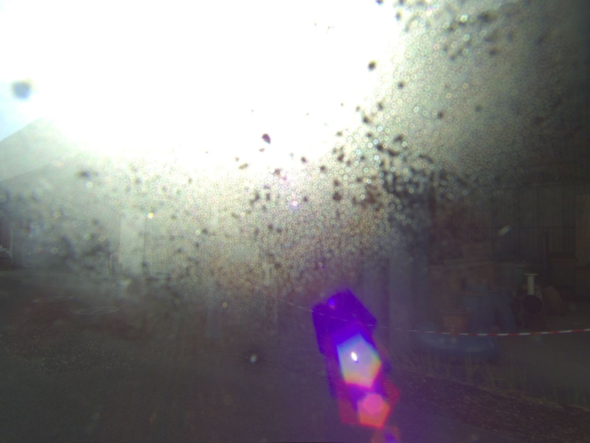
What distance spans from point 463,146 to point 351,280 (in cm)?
738

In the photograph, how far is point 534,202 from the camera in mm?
15535

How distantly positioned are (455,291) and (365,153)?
919 centimetres

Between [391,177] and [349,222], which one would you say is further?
[391,177]

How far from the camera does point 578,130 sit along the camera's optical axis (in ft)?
33.5

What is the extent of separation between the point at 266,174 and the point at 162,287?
40.5 feet

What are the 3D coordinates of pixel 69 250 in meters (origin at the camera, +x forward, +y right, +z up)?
(16.79, -10.24, -1.27)

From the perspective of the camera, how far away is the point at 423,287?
499cm

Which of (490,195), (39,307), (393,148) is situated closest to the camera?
(39,307)

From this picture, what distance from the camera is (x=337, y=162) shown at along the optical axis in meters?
15.3

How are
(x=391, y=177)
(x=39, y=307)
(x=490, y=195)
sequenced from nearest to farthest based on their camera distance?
(x=39, y=307) < (x=391, y=177) < (x=490, y=195)

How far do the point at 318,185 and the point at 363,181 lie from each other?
2791 mm

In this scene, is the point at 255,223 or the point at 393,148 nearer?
the point at 255,223

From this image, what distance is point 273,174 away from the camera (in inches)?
704

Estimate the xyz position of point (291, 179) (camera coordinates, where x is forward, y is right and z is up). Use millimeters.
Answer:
(18841, -175, 2070)

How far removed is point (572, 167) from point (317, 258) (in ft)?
37.8

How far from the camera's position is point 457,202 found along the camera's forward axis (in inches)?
695

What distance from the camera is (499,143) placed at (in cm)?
1145

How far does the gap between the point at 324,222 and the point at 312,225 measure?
0.65 m

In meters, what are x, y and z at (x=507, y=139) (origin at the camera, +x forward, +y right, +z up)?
(11.31, 6.76, 2.50)

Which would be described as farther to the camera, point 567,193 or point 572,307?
point 567,193

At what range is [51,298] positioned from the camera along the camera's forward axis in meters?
9.30

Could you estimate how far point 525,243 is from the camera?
15.7 metres
